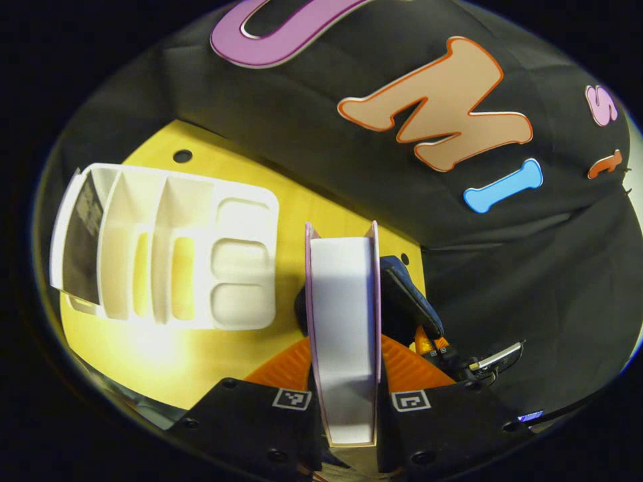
Input: Figure out whether the spot at pixel x=224, y=141 or the spot at pixel x=358, y=260 is nearer the camera.
Output: spot at pixel x=358, y=260
Input: The spot at pixel x=358, y=365 or the spot at pixel x=380, y=401: which one is farther away from the camera?
Output: spot at pixel x=358, y=365
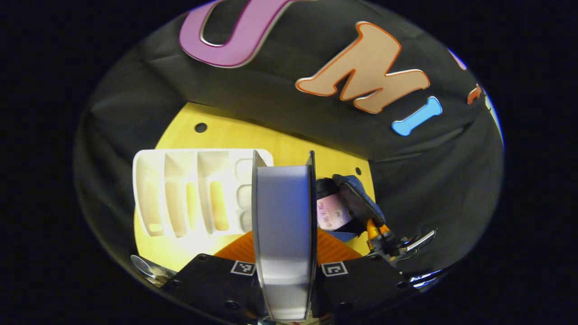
Input: Figure out whether the white bookshelf at x=189, y=194 or the dark-covered book at x=283, y=234 is nearer the camera.
Output: dark-covered book
Input: The spot at pixel x=400, y=190 or the spot at pixel x=297, y=262: which one is farther away from the camera?
Output: spot at pixel x=400, y=190
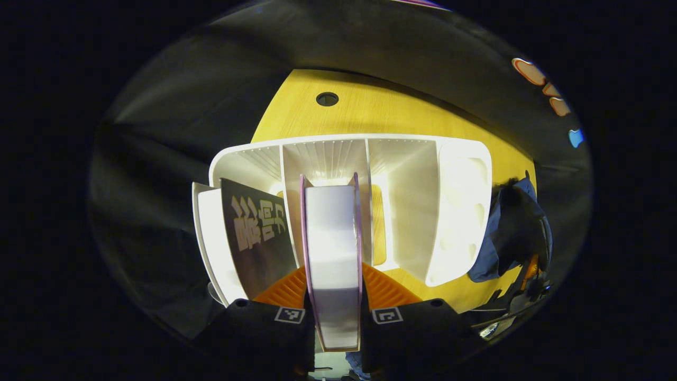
Input: Figure out whether the spot at pixel x=317, y=72 or the pink-edged book at x=331, y=248 is nearer the camera.
Output: pink-edged book at x=331, y=248
Input: The spot at pixel x=400, y=168 or the bookshelf at x=460, y=158: which one is farther away from the camera?
Output: spot at pixel x=400, y=168
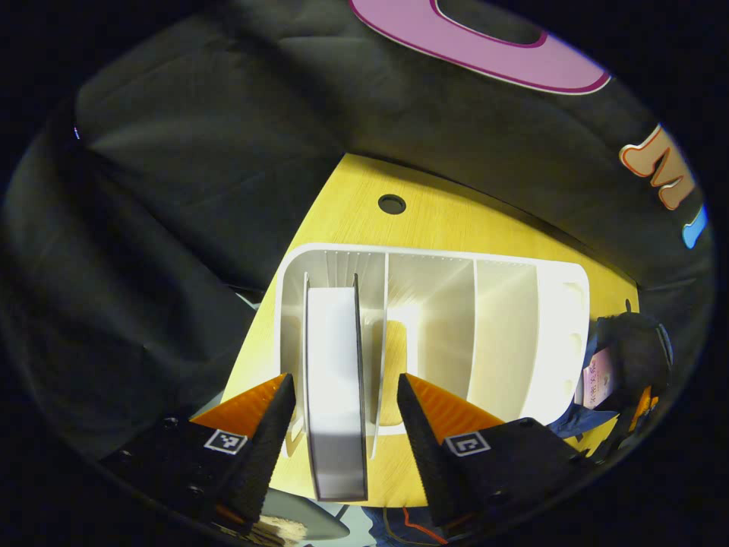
Input: Figure out whether the spot at pixel x=236, y=156 or the spot at pixel x=213, y=120 is nearer the camera.
Output: spot at pixel x=213, y=120
Input: The spot at pixel x=260, y=399 or the spot at pixel x=181, y=180: which one is farther away from the camera?
Output: spot at pixel x=181, y=180
